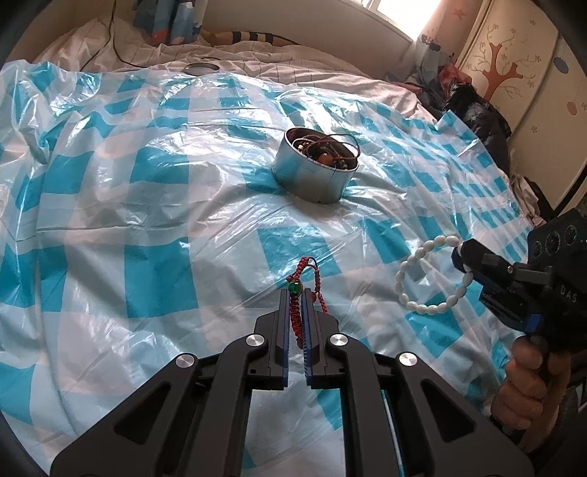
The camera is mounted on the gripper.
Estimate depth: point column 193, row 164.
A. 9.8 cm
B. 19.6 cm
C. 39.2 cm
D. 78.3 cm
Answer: B. 19.6 cm
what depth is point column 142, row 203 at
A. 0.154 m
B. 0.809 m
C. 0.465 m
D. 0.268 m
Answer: A. 0.154 m
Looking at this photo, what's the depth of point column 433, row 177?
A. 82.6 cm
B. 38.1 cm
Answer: B. 38.1 cm
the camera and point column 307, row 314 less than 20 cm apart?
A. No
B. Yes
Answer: B. Yes
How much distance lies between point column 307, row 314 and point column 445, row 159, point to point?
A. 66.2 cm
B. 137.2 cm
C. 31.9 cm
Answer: A. 66.2 cm
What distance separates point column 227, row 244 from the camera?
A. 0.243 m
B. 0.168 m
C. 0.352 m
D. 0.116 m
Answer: B. 0.168 m
